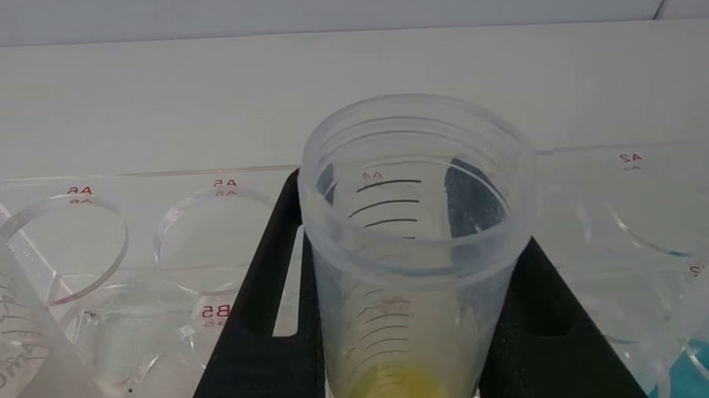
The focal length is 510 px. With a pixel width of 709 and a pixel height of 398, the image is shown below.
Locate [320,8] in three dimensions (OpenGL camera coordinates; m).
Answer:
(-0.020, 0.110, -0.293)

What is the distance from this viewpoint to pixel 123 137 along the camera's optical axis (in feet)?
0.83

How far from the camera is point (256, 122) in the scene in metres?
0.26

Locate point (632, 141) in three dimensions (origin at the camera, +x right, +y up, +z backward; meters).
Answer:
(0.138, 0.028, -0.253)

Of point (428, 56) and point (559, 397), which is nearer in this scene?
point (559, 397)

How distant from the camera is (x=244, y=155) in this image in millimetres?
245

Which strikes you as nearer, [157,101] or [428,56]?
[157,101]

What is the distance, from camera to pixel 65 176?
0.24 metres

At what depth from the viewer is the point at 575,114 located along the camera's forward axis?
26.6 centimetres

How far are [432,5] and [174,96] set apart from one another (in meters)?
0.15

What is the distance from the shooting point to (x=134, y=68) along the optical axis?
284 millimetres

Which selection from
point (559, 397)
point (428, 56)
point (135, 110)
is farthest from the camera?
point (428, 56)

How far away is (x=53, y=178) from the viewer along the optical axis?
0.24 m

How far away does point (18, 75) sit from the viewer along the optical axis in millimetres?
281

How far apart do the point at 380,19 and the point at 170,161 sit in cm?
15.0

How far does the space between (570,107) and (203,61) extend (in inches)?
8.02

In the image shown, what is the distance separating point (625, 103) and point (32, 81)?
0.32 m

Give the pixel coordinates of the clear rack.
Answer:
(83, 190)
